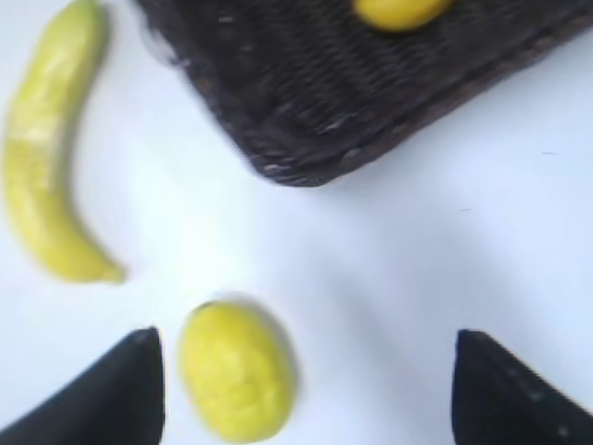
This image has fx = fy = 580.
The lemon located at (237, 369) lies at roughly 34 centimeters from the camera.
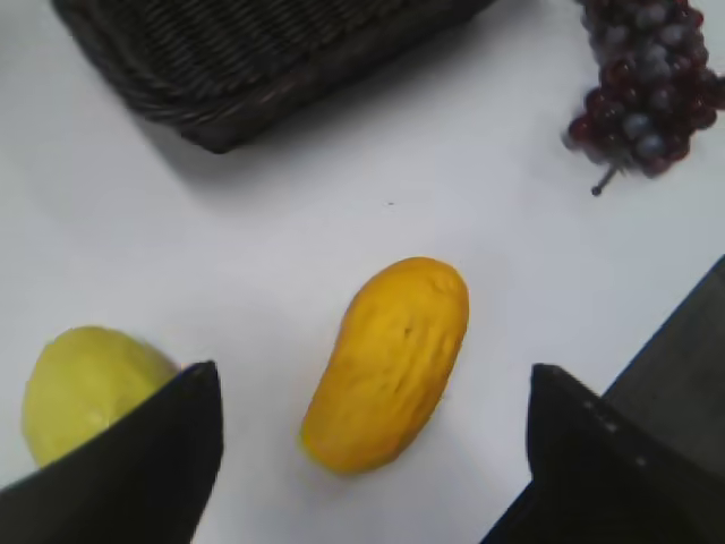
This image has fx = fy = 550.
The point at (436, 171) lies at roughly 35 centimeters from the camera.
